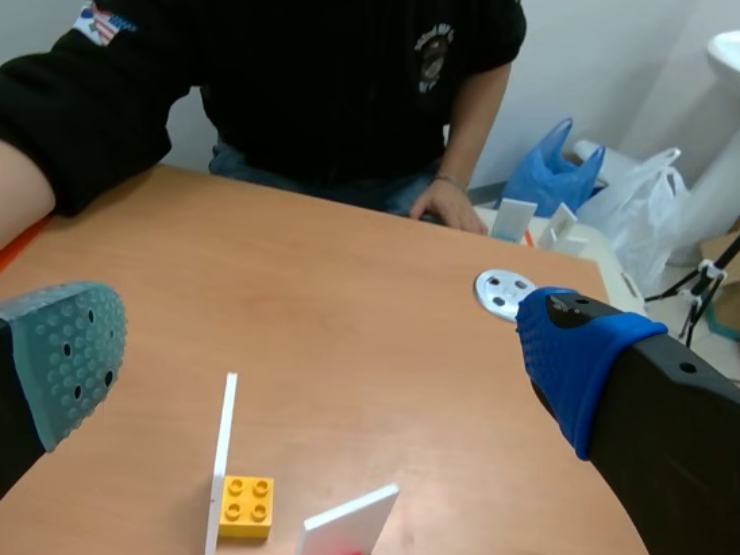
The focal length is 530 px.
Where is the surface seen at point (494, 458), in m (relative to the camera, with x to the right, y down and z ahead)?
(0.098, 0.142, 0.409)

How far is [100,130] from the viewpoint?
50.6 centimetres

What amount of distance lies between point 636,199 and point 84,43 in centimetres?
159.7

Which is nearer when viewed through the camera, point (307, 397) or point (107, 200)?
point (307, 397)

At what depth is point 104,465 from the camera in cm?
34.9

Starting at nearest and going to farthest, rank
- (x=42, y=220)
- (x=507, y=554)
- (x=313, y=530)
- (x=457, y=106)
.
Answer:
(x=313, y=530), (x=507, y=554), (x=42, y=220), (x=457, y=106)

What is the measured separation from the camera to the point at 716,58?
1615 mm

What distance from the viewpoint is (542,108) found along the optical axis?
1.903 metres

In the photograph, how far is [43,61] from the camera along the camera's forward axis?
484mm

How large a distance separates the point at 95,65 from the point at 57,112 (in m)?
0.063

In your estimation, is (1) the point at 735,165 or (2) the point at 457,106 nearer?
(2) the point at 457,106

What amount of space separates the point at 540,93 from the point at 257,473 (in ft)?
5.957

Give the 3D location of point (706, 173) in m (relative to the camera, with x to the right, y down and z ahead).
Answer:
(1.221, -0.377, 1.904)

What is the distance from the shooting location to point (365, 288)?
0.520m

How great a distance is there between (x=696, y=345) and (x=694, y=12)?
119.8cm

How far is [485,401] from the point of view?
44.6cm

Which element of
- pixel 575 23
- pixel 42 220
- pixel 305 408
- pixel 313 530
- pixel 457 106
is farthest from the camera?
pixel 575 23

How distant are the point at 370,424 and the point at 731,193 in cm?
197.9

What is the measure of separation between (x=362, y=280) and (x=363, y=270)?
0.013 metres

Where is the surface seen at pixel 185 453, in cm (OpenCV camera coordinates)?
(-12.9, 12.3, 36.6)

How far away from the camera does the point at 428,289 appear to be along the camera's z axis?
0.537m

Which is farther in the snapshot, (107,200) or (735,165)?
(735,165)

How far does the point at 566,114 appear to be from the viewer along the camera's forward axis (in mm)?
1972
